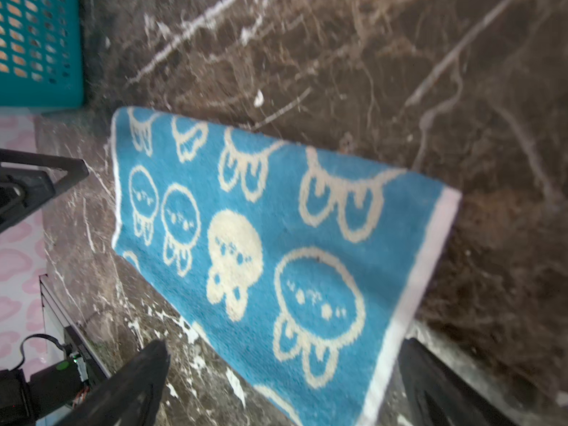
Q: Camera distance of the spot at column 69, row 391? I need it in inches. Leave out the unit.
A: 14.6
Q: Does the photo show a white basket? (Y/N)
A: N.
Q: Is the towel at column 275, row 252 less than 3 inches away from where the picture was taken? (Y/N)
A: N.
